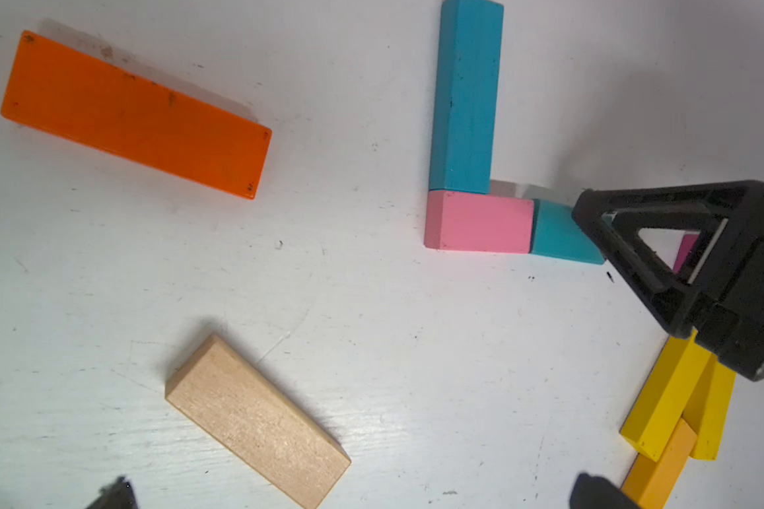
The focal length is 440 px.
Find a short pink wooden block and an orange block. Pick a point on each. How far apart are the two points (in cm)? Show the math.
Short pink wooden block: pixel (485, 224), depth ≈ 23.3 cm
Orange block: pixel (72, 97), depth ≈ 15.8 cm
Difference across the image ≈ 17.2 cm
Depth difference = 23.3 − 15.8 = 7.5 cm
Total distance = √(difference across the image² + depth difference²) = √(17.2² + 7.5²) = 18.8 cm
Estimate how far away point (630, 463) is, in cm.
32.6
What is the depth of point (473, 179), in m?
0.23
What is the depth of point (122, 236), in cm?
18.0
